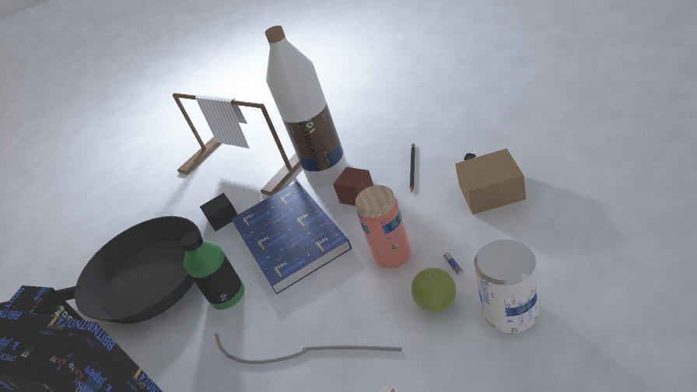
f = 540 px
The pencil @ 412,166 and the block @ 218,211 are 38 centimetres apart.
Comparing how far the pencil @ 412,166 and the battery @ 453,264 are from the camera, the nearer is the battery.
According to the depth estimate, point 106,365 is 48 centimetres from the camera.
